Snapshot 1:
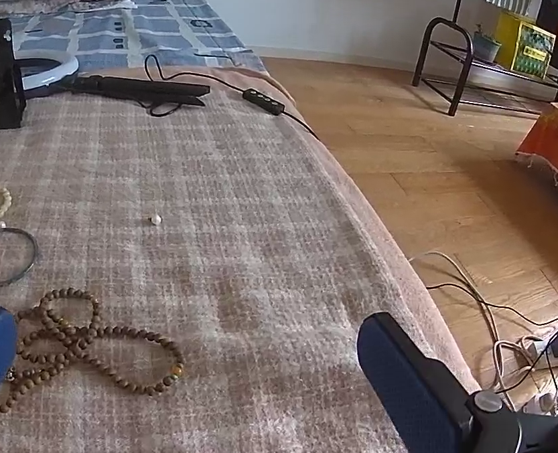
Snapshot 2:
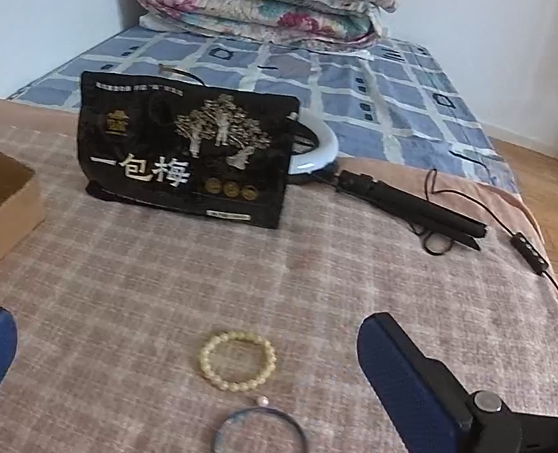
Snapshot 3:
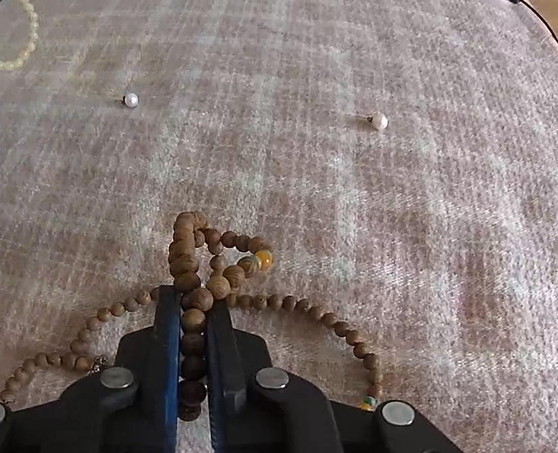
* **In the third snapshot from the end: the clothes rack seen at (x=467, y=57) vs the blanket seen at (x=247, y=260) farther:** clothes rack
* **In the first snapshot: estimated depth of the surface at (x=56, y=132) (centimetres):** 45.4
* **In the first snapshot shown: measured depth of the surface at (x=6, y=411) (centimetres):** 20.1
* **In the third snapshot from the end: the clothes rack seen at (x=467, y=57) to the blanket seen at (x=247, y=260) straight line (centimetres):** 163.8
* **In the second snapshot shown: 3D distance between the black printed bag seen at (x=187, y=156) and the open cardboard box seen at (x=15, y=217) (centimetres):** 19.0
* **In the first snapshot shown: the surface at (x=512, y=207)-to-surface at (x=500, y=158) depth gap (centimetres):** 25.9
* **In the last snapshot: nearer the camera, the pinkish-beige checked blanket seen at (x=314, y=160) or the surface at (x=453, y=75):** pinkish-beige checked blanket seen at (x=314, y=160)
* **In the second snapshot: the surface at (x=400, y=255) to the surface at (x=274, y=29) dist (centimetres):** 84.1
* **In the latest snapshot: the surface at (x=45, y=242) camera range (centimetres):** 18.1
